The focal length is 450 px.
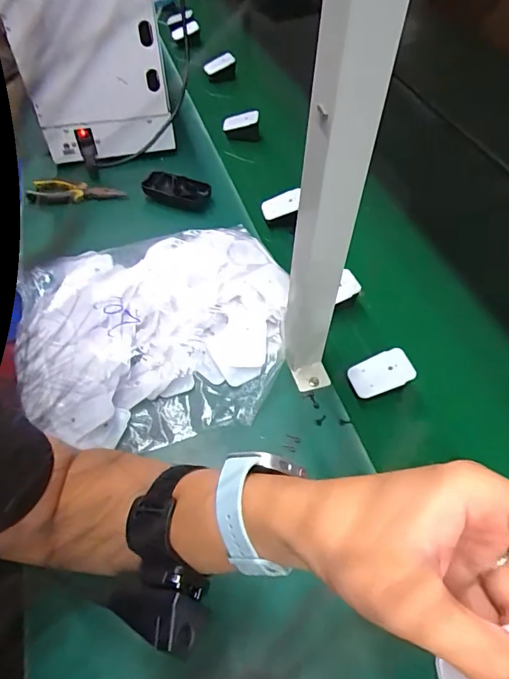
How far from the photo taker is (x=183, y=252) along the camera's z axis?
0.59 meters

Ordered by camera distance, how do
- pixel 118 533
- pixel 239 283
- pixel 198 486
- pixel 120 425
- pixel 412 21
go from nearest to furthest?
pixel 198 486
pixel 118 533
pixel 120 425
pixel 239 283
pixel 412 21

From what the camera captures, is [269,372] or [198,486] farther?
[269,372]

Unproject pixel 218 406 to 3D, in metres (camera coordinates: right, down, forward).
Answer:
(-0.040, 0.076, 0.507)

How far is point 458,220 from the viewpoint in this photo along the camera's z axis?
2.652 feet

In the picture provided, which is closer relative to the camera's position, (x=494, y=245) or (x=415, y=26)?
(x=494, y=245)

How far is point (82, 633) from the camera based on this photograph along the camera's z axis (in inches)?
14.90

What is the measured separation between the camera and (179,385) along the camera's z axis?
50.9 cm

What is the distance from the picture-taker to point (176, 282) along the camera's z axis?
0.56 m

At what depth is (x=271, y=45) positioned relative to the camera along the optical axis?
123.2cm

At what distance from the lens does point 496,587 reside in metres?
0.20

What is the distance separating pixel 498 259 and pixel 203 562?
28.62 inches

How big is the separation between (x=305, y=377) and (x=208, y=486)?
0.26 m

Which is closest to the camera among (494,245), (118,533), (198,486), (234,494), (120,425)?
(234,494)

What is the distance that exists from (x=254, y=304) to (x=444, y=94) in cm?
111.5

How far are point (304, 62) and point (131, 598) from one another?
1263 millimetres

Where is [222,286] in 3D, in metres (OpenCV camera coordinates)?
(-0.040, -0.067, 0.567)

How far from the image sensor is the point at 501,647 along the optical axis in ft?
0.52

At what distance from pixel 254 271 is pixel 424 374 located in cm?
25.5

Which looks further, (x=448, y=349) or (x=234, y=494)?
(x=448, y=349)

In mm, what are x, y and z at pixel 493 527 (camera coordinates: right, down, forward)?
(99, 78, 186)

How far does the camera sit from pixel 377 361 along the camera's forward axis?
51.1cm

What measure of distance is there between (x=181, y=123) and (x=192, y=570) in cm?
86.5
